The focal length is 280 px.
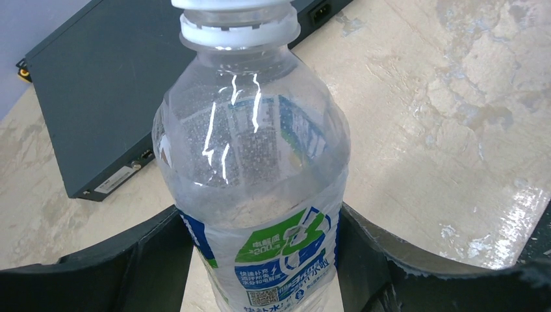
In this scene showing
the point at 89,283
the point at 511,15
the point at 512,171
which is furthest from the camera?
the point at 511,15

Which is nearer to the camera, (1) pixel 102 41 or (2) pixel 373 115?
(2) pixel 373 115

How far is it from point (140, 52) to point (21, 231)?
0.990ft

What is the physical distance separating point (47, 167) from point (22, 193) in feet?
0.17

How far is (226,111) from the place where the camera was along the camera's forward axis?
79 millimetres

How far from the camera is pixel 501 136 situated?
261 millimetres

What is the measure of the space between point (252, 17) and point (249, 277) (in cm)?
8.2

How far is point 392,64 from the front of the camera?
313 mm

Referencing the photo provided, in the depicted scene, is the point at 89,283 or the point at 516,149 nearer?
the point at 89,283

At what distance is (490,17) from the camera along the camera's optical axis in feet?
0.98

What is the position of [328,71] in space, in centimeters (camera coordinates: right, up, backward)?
(5.8, 10.1, -33.2)

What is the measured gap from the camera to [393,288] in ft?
0.23

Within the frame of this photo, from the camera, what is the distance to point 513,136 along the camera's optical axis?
0.848 ft

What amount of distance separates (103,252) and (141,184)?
308 mm

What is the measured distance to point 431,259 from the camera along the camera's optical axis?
0.07 meters

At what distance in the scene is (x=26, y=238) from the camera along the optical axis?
0.38 m

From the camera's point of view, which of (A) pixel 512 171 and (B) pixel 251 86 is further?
(A) pixel 512 171

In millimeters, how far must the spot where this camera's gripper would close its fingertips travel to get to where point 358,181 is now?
163

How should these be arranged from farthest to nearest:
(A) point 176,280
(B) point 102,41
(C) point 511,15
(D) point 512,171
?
(B) point 102,41, (C) point 511,15, (D) point 512,171, (A) point 176,280

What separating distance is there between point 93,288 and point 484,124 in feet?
1.06

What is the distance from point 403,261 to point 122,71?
0.41m

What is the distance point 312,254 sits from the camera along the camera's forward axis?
3.97 inches

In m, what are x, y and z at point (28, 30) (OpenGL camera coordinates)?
(-0.410, 0.207, -0.456)

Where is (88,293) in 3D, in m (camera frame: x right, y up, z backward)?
(-0.042, -0.030, -0.061)

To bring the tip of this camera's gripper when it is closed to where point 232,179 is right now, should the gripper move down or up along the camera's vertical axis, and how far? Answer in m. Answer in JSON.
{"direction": "up", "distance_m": 0.018}

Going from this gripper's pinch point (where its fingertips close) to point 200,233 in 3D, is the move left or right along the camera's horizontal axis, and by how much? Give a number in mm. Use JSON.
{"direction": "left", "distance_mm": 18}

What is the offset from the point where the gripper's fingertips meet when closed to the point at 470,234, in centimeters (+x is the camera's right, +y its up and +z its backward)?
(17.6, -4.4, -9.7)
